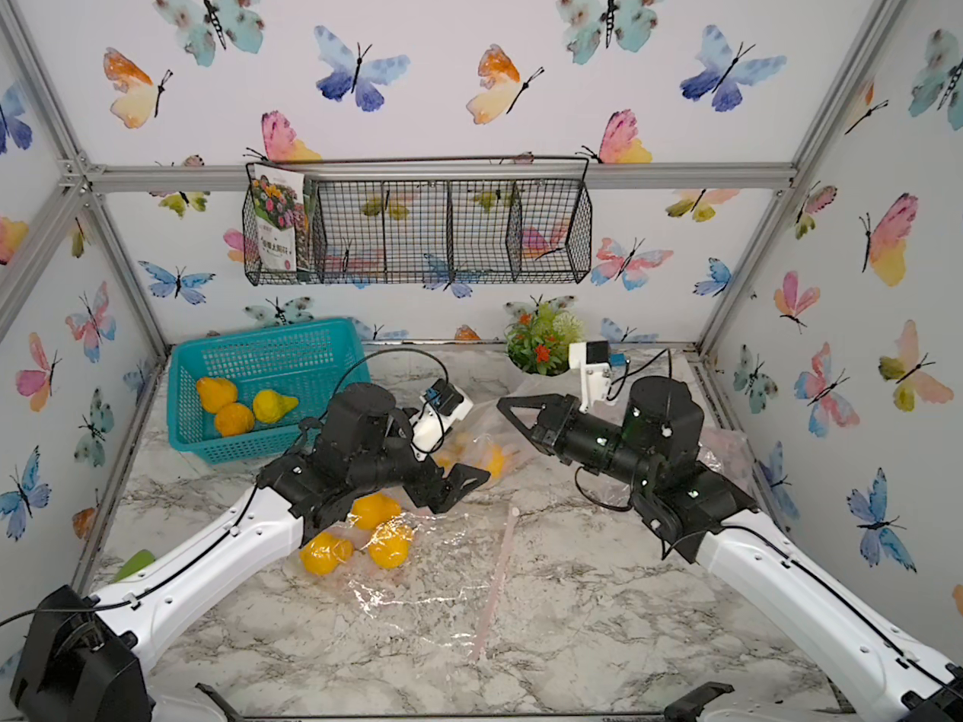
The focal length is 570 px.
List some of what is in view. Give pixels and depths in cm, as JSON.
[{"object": "seed packet in basket", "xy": [277, 208], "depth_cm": 90.7}]
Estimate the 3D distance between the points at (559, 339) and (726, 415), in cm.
43.1
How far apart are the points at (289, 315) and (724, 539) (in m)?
0.94
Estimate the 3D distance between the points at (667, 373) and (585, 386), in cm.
62.7
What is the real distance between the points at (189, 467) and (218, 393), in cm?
14.6
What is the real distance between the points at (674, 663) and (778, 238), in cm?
74.9
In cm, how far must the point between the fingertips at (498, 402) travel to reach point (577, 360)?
10.8
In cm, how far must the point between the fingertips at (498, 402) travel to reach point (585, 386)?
10.9
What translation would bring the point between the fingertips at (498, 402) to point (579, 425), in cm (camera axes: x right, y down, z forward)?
7.8, 2.6, -7.7
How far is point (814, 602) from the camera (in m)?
0.46
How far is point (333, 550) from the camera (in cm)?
87.9
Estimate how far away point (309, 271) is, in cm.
92.4
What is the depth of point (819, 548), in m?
0.93
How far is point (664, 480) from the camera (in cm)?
57.8
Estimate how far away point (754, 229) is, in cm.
104.3
